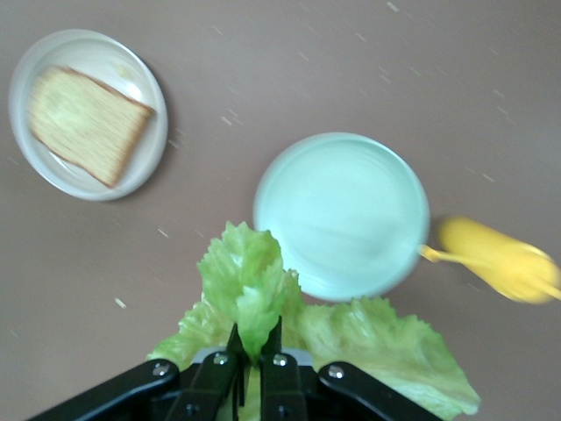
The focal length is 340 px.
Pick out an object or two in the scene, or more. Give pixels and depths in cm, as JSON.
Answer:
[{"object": "ruffled green lettuce leaf", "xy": [263, 298], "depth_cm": 14.3}]

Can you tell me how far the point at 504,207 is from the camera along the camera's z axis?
1.308 ft

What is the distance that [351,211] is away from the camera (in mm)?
417

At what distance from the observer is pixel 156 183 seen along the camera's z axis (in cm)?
44.5

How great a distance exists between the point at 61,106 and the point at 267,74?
0.260 meters

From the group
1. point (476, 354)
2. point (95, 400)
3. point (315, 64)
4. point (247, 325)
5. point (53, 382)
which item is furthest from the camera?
point (53, 382)

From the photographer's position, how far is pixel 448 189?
40.3cm

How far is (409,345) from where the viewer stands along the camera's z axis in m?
0.164

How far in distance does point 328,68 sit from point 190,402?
1.268 ft

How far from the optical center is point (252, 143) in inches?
16.61

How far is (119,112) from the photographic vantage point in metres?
0.412

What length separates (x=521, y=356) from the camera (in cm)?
42.3

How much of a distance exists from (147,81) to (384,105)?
285 millimetres

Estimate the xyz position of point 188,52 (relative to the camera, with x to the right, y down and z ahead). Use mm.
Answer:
(-116, -196, 414)

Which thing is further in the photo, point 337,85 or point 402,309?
point 402,309

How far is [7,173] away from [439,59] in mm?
579

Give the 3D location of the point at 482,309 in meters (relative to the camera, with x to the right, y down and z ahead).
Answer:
(0.249, 0.121, 0.420)

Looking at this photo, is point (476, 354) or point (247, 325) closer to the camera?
point (247, 325)
